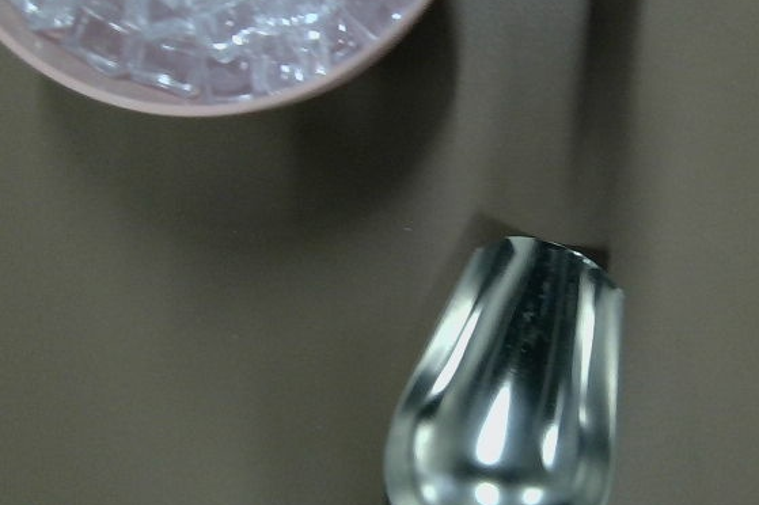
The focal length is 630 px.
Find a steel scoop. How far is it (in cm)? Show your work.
Position in the image: (498, 462)
Edge pixels: (401, 397), (614, 409)
Apparent size = sqrt((614 - 401)^2 + (409 - 397)^2) = 213 px
Physical size: about 10.0 cm
Depth = focal length * physical size / apparent size = 630 * 10.0 / 213 = 29.6 cm
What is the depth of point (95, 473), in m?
0.32
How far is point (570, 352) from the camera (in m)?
0.29
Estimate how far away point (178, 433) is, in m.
0.32
